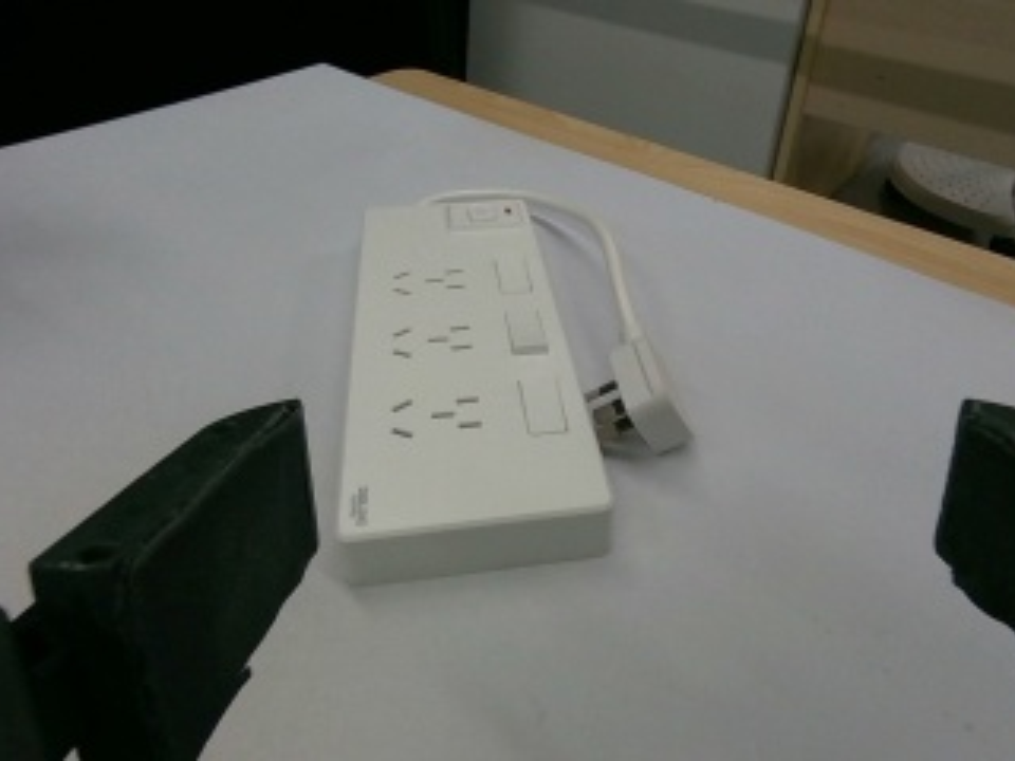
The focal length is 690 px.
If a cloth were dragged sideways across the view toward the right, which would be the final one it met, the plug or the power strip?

the plug

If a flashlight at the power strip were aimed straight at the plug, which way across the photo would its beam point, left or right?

right

